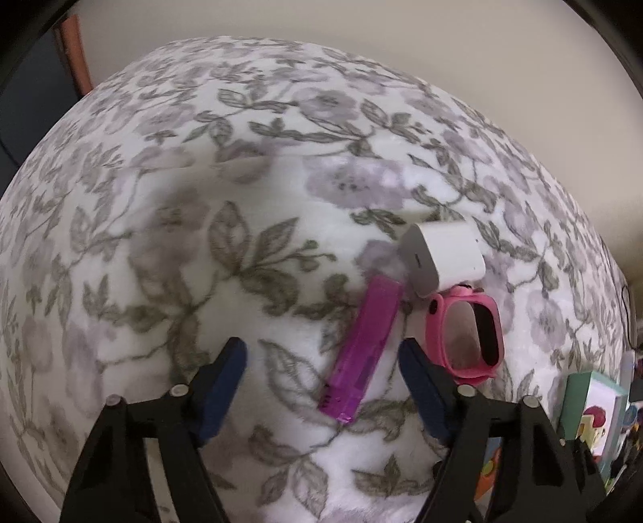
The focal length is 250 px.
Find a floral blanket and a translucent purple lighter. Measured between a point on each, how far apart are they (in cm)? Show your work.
Floral blanket: at (228, 188), depth ≈ 14.7 cm
Translucent purple lighter: at (358, 358), depth ≈ 11.6 cm
Difference in the image plane ≈ 12.6 cm
Depth difference = 14.7 - 11.6 = 3.1 cm
Distance = √(difference in the image plane² + depth difference²) = √(12.6² + 3.1²) = 13.0 cm
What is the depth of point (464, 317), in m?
0.140
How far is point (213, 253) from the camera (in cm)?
13.3
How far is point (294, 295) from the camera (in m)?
0.131
